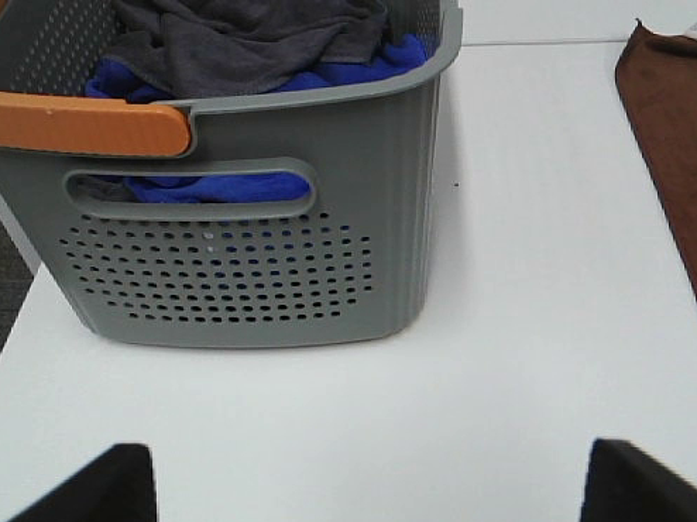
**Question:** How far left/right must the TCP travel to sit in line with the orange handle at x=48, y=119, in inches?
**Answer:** 5.3 left

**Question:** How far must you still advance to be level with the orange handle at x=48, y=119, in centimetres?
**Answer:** 21.3

